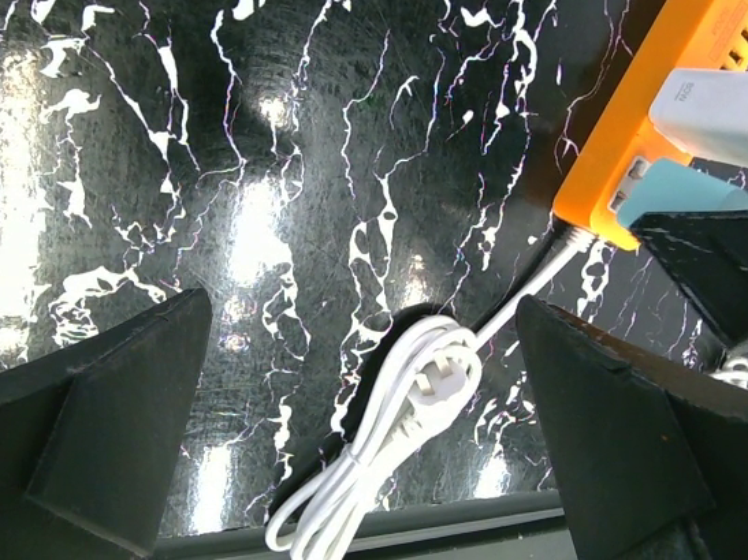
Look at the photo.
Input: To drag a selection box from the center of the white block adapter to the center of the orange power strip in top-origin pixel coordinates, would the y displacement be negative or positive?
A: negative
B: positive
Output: A
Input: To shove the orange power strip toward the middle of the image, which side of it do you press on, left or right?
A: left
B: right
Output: B
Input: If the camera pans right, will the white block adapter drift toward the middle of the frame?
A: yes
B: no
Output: A
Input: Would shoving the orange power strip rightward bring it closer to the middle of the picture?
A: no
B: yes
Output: A
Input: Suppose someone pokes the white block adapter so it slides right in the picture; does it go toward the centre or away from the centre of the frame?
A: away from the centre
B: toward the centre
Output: A
